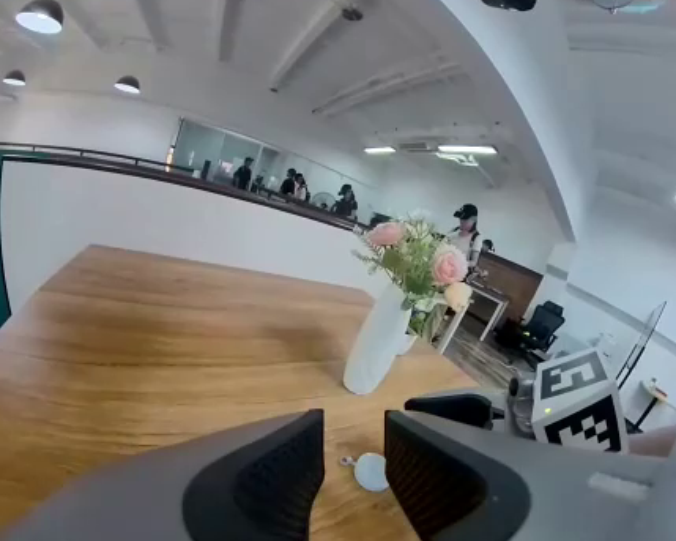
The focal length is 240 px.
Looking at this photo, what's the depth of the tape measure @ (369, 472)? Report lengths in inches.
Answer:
9.2
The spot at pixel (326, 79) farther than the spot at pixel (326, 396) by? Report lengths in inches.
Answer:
146.1
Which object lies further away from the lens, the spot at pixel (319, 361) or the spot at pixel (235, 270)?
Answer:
spot at pixel (235, 270)
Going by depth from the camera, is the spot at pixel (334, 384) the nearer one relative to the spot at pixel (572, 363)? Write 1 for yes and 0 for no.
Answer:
0
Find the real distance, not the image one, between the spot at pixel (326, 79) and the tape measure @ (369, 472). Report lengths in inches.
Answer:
217.6
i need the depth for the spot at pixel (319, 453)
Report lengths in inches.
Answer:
3.7
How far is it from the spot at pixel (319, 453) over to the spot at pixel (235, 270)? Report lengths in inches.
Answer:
28.5
